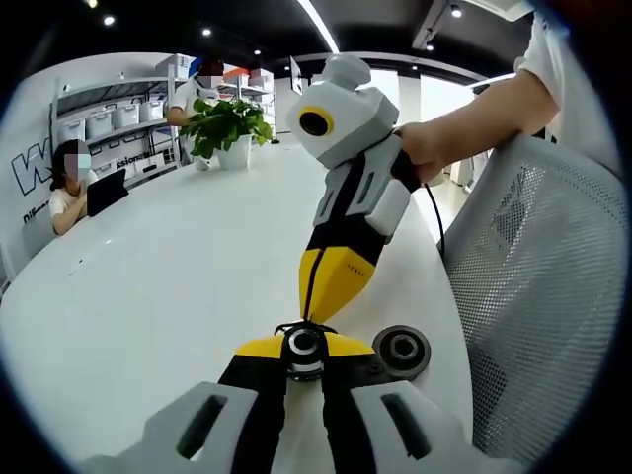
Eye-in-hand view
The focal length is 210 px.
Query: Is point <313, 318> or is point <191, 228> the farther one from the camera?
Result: Point <191, 228>
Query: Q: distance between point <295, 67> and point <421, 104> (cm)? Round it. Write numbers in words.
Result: Four hundred twenty-nine centimetres
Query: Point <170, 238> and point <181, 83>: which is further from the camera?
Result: Point <181, 83>
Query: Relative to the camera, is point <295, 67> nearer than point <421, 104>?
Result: Yes
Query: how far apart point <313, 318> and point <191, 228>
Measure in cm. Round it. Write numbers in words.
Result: Twenty-nine centimetres
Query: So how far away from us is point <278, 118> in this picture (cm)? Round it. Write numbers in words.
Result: Four hundred ninety-one centimetres
